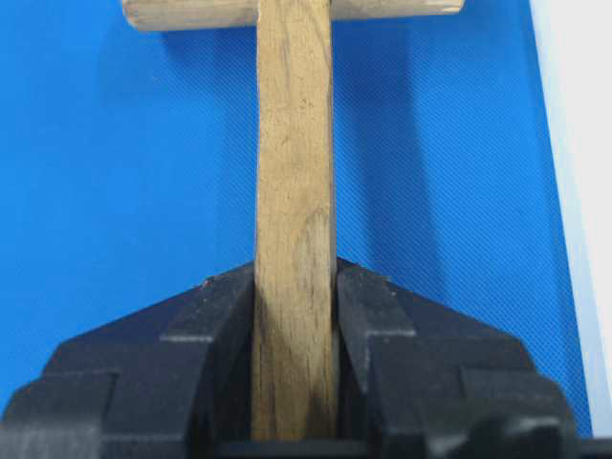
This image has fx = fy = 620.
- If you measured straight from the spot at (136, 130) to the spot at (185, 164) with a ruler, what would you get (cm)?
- I'd say 1.9cm.
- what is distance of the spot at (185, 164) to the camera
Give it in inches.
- Maybe 7.0in.
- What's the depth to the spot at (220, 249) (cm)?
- Approximately 16.8cm.
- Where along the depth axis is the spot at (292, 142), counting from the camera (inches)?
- 5.0in.
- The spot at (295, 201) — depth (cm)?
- I'd say 12.5cm.
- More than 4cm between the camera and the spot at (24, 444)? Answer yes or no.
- Yes.
